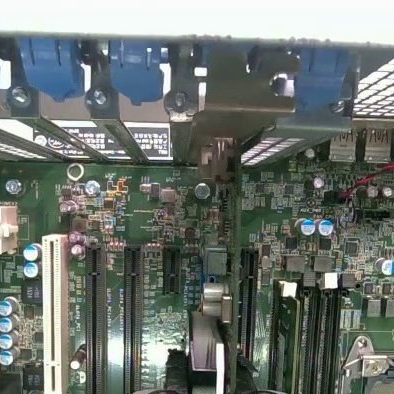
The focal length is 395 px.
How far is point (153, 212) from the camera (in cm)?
21.1
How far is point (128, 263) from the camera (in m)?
0.21
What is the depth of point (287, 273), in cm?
21.6
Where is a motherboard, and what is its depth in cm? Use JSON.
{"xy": [138, 199], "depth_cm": 21.1}
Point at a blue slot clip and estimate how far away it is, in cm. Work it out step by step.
Location: (48, 64)
Opposite edges: (24, 72), (79, 60)
Apparent size = sqrt((79 - 24)^2 + (72 - 60)^2) = 56 px
Actual size ≈ 1.3 cm
Distance from the camera = focal length * actual size / apparent size = 395 * 1.3 / 56 = 9.2 cm
